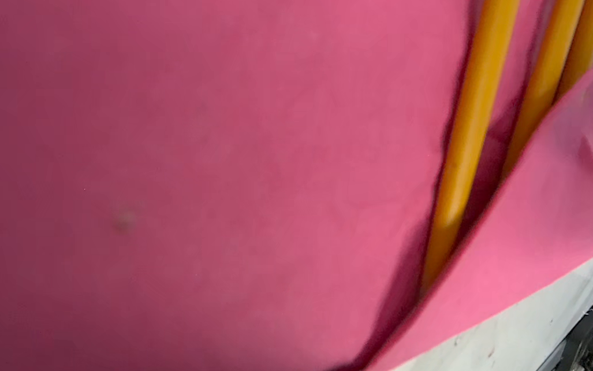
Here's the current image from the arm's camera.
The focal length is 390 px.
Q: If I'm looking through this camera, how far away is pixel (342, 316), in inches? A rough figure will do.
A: 3 in.
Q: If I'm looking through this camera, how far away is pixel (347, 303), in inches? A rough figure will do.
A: 3 in.
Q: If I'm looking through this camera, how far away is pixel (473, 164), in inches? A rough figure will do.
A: 3 in.
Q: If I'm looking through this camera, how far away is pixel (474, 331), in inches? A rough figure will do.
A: 5 in.
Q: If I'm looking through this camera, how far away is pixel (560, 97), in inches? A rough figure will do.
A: 4 in.
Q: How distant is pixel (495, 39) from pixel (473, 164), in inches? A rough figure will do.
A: 1 in.
